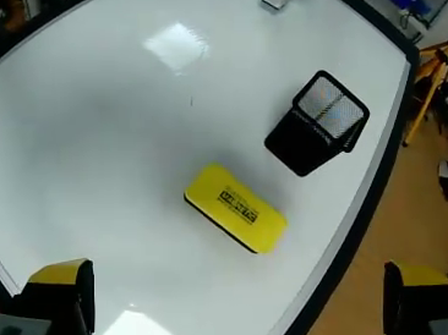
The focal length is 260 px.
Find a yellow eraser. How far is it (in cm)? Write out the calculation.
Position in the image: (214, 193)
Opposite edges: (196, 177), (276, 241)
Size in the image = √((276 - 196)² + (241 - 177)²) = 102 px
True size ≈ 10.9 cm
Depth = focal length × true size / size in the image = 260 × 10.9 / 102 = 27.8 cm
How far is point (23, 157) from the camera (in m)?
0.241
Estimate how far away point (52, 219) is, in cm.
22.8
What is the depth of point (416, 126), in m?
1.536
